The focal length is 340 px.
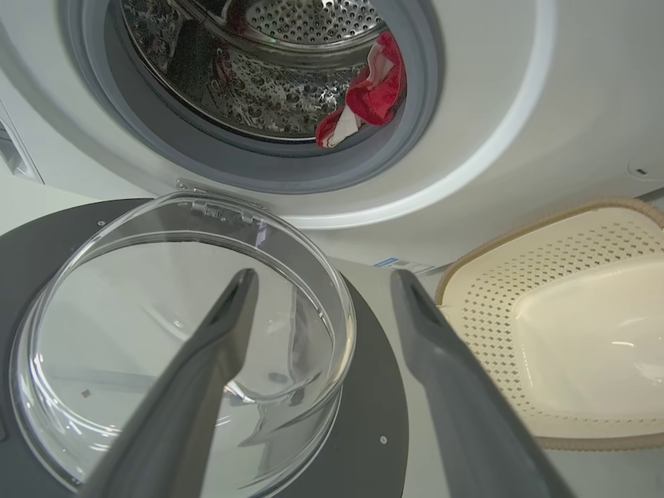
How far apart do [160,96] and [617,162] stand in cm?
48.9

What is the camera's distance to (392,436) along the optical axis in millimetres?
327

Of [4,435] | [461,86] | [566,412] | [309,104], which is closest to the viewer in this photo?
[4,435]

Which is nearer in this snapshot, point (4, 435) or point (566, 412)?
point (4, 435)

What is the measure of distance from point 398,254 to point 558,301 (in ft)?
0.771

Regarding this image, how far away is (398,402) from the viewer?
0.352 meters

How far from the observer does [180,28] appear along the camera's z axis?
0.524 m

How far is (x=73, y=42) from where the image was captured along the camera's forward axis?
0.252m

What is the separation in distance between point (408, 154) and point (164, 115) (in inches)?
10.96

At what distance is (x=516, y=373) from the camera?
0.487m

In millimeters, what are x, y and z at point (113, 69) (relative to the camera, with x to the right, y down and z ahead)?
(-197, -162, 286)

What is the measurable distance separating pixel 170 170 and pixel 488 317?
48.4 cm

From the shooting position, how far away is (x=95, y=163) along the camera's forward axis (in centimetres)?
38.1

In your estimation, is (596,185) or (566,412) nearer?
(596,185)

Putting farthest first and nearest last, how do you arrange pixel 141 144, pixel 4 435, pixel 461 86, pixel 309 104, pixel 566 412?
1. pixel 309 104
2. pixel 566 412
3. pixel 141 144
4. pixel 461 86
5. pixel 4 435

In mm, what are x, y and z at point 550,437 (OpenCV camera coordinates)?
(211, 182, 334)

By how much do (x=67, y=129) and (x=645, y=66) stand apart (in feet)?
1.693

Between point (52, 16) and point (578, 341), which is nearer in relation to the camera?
point (52, 16)

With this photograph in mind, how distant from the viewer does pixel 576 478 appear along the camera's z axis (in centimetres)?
40.8

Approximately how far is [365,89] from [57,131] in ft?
1.103

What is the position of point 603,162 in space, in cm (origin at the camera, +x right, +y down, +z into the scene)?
(26.6, -8.5, 34.1)

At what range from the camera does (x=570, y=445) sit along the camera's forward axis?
310 millimetres

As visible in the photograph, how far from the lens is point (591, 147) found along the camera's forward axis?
12.69 inches
